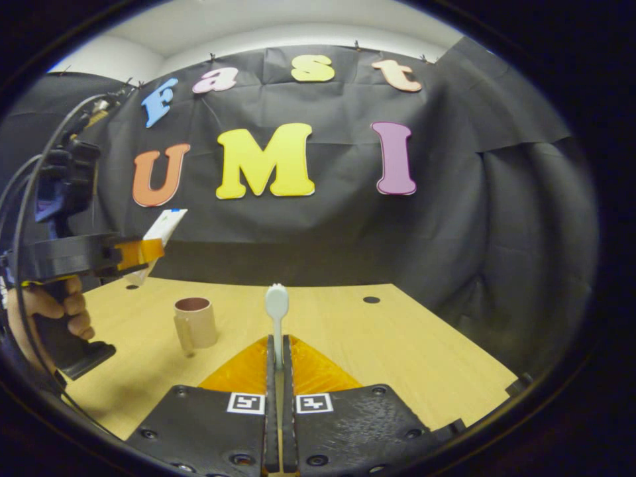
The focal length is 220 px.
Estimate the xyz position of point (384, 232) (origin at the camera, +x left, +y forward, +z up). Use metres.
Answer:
(-0.237, 0.725, 0.023)

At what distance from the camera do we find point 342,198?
27.74 inches

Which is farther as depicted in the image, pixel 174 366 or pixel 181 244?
pixel 181 244

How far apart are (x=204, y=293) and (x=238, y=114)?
831 millimetres

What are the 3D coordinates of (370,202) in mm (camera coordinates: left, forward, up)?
(-181, 705, 139)

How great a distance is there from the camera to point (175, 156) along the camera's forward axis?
722mm

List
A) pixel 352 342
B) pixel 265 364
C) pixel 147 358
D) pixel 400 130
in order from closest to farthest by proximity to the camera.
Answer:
pixel 265 364
pixel 147 358
pixel 352 342
pixel 400 130

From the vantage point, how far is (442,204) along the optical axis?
0.699 m

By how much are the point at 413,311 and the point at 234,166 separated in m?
0.825

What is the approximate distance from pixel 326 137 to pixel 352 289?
2.063 ft

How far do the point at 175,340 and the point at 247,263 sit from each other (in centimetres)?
42.8

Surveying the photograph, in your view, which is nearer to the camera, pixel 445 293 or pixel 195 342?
pixel 195 342

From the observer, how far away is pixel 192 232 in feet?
2.345

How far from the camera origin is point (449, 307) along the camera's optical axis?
75.2 centimetres

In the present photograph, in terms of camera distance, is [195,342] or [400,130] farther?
[400,130]

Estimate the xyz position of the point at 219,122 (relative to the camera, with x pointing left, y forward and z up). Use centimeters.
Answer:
(39.9, 71.8, 58.5)

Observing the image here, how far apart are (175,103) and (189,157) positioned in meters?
0.485

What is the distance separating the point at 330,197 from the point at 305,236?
6.91 inches

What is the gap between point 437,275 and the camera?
2.420ft

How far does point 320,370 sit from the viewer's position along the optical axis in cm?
9.7

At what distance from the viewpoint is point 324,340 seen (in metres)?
0.407

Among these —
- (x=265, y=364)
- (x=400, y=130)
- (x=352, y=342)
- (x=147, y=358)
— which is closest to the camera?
(x=265, y=364)

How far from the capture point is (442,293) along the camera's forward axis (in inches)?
29.34
